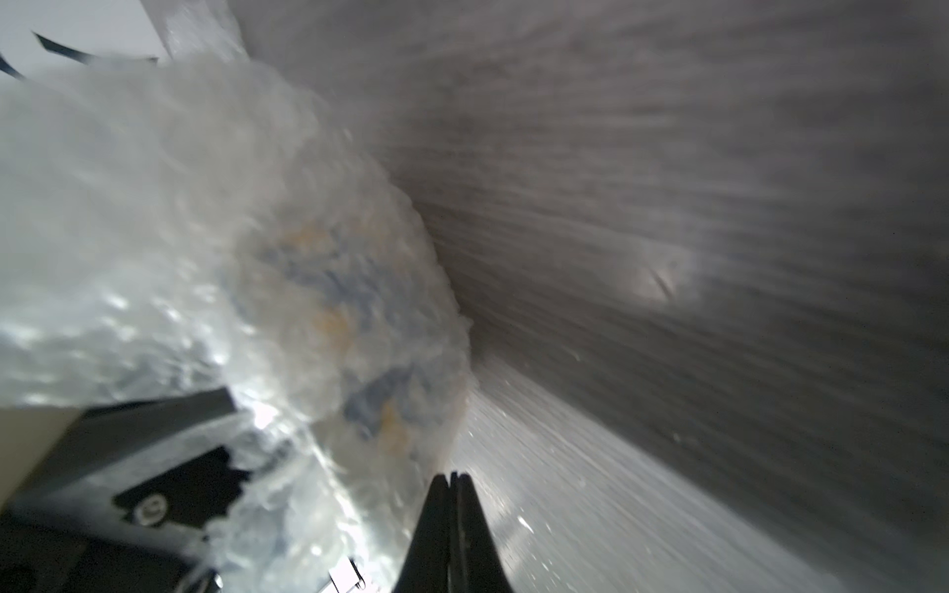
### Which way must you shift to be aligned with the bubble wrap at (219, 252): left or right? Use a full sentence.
The bubble wrap at (219, 252) lies to the gripper's left.

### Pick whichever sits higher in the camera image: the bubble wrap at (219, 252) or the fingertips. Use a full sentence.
The bubble wrap at (219, 252) is higher in the camera image.

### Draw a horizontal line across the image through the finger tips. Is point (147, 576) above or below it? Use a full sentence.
In the image, point (147, 576) is below the finger tips.

